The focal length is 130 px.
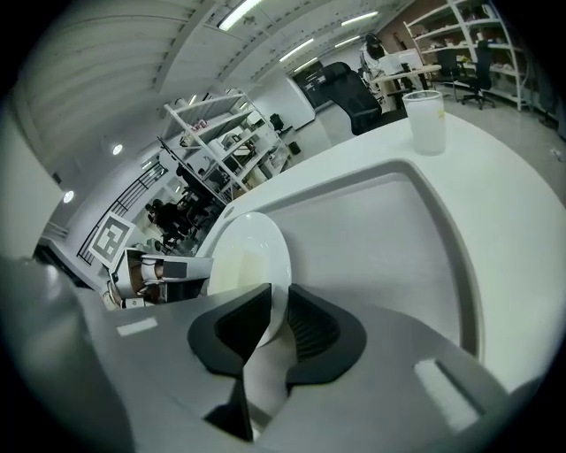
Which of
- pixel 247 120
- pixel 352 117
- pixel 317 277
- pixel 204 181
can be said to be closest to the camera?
pixel 317 277

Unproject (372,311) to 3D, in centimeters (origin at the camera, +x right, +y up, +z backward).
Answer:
(5.3, -5.3, -6.2)

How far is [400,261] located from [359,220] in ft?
0.154

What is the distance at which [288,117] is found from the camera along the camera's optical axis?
4.237 m

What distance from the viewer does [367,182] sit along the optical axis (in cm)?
12.3

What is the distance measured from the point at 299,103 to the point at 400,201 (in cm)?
560.7

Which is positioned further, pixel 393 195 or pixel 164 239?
pixel 164 239

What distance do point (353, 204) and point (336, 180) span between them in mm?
43

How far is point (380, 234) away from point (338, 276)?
45mm

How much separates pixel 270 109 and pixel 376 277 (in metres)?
5.877

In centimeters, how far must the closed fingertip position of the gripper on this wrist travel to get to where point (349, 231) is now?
7.8

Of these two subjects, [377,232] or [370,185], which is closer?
[377,232]

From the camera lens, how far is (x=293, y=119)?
429.0 cm

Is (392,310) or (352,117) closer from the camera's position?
(392,310)

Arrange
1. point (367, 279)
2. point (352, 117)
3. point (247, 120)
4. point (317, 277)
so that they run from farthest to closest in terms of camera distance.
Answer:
point (247, 120)
point (352, 117)
point (317, 277)
point (367, 279)

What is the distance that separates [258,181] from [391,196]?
5.844 ft

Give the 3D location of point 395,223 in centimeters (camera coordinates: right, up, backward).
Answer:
(8.4, 0.0, -8.2)

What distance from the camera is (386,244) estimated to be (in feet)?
0.263

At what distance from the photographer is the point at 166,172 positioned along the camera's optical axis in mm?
5024

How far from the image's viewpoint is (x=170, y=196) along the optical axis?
5212mm

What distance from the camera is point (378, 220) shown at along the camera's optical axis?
0.094m

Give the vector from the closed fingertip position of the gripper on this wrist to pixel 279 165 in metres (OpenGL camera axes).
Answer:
(-0.068, 1.029, -2.077)

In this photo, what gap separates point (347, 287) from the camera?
8.2 cm

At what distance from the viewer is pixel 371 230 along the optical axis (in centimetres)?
9.4

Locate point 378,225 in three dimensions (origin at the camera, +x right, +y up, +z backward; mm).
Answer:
(74, -2, -92)

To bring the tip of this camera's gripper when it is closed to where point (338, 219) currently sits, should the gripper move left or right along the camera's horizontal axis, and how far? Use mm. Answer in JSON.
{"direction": "right", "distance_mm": 59}

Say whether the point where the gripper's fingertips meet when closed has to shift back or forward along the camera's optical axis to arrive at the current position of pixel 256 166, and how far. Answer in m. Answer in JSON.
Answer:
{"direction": "forward", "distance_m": 1.674}
